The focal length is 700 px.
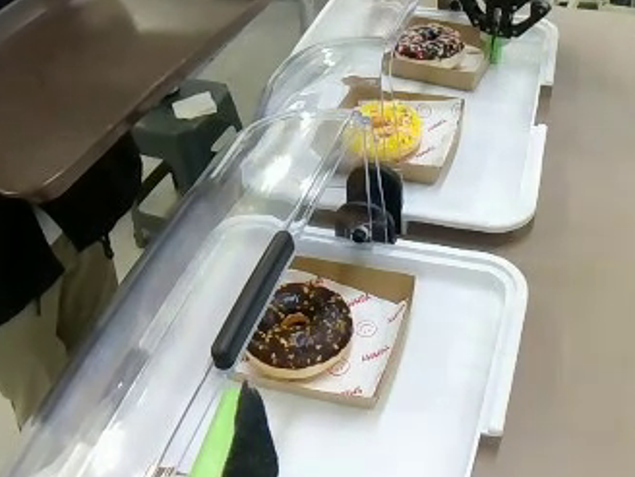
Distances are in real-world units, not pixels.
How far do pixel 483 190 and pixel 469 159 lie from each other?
54 millimetres

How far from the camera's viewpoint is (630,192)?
690 mm

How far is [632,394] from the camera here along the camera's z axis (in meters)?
0.518

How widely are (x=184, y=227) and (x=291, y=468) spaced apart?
192mm

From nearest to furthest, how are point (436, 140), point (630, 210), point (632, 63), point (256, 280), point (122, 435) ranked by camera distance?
point (122, 435)
point (256, 280)
point (630, 210)
point (436, 140)
point (632, 63)

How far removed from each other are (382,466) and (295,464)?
2.53 inches

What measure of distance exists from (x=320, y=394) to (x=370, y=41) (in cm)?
30.2

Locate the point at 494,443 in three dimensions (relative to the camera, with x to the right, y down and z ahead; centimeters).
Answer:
(13.1, 15.7, 50.5)

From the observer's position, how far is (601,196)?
2.267 ft

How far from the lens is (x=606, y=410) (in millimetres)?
512

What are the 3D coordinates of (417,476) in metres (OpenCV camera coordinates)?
(0.069, 0.174, 0.489)

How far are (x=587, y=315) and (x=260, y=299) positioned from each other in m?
0.340

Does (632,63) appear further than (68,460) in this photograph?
Yes

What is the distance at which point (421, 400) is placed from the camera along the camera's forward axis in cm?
53.6

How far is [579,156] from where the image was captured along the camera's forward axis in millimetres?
743

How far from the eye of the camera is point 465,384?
542 mm

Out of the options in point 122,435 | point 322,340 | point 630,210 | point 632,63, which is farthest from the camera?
point 632,63

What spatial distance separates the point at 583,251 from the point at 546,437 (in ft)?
0.691

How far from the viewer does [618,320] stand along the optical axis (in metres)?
0.574

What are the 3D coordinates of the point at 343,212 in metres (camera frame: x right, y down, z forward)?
(0.024, -0.024, 0.638)

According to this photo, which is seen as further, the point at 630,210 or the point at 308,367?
the point at 630,210

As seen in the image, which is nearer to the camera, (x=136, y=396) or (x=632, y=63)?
(x=136, y=396)

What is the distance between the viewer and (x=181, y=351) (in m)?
0.367
